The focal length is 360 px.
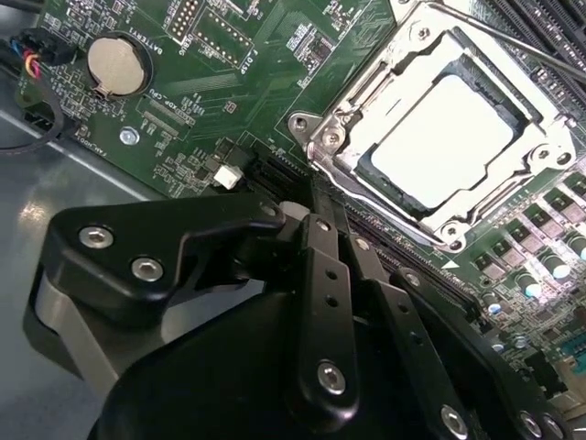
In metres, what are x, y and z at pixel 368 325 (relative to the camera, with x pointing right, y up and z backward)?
(0.020, -0.028, -0.094)

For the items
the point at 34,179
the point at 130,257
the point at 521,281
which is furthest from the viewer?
the point at 521,281

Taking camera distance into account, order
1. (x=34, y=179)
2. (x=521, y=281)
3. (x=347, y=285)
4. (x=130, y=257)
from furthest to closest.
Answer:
(x=521, y=281) → (x=34, y=179) → (x=347, y=285) → (x=130, y=257)

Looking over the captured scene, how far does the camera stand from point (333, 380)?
0.064 meters

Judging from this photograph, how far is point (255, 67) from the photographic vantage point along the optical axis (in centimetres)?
13.4

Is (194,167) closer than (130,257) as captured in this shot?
No

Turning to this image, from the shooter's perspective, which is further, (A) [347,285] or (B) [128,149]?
(B) [128,149]

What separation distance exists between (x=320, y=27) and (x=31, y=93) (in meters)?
0.114

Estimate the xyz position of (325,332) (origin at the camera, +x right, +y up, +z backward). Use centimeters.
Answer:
(0.7, -2.4, -7.4)

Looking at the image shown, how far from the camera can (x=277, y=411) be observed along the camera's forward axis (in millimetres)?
62

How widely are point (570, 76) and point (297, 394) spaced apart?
0.487 feet

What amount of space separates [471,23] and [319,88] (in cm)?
5.6

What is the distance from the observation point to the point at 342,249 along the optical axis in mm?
125

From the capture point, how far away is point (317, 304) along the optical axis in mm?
81

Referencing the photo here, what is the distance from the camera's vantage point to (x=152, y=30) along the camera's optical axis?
0.129 metres

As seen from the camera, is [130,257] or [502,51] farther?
[502,51]

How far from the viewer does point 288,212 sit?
0.132 m

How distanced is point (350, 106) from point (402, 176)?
36 mm

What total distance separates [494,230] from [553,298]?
0.199 ft

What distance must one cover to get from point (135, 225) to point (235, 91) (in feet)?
0.253

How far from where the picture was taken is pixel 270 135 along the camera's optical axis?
0.484ft

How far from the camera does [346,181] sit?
0.509 ft

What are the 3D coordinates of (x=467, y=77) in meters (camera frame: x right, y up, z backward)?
(0.063, 0.050, -0.129)
